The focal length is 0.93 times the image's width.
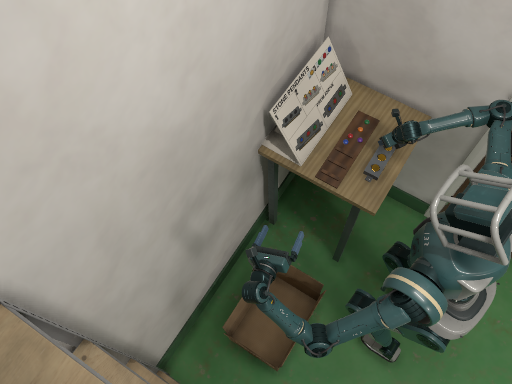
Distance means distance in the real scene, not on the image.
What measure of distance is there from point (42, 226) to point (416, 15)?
1383mm

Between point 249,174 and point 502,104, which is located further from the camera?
point 249,174

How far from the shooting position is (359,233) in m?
2.633

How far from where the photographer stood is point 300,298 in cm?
248.6

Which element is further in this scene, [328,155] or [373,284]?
[373,284]

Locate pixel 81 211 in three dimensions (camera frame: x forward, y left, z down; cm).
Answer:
(107.0, 39.1, 4.4)

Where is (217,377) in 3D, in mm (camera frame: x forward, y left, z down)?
(2337, 189, 909)

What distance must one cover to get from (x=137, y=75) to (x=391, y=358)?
1863 millimetres

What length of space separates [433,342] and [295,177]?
4.473ft

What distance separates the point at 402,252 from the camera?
2.062 meters

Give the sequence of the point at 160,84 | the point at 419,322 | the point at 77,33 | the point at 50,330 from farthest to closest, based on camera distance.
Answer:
the point at 419,322, the point at 50,330, the point at 160,84, the point at 77,33

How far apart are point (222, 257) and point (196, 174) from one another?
2.894ft

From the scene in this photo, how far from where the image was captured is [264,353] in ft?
7.790

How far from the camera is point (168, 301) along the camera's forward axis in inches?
76.29

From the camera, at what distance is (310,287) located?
7.677 feet

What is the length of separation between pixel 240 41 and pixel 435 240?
2.603 ft

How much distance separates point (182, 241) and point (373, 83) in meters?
1.058

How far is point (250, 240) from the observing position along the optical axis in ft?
8.622

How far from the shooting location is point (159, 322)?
197.2 cm

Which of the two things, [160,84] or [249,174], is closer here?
[160,84]

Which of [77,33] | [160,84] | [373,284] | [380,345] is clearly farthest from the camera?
[373,284]

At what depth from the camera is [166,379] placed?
7.372 ft

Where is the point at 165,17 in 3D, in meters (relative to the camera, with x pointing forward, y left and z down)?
(0.986, 0.187, -0.361)
